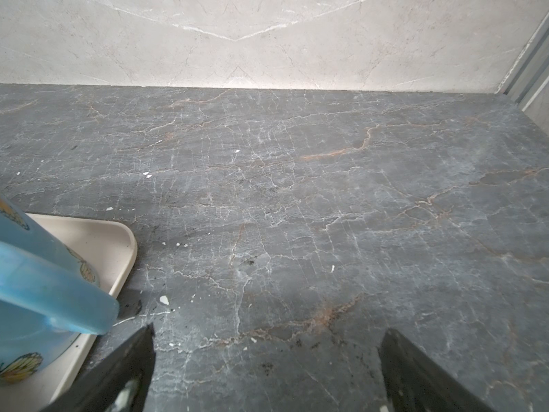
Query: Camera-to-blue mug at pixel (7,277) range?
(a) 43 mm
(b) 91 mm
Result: b
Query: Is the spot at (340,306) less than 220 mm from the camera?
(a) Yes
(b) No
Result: a
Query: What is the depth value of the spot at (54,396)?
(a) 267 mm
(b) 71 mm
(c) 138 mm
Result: c
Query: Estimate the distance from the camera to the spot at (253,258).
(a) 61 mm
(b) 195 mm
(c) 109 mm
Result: b
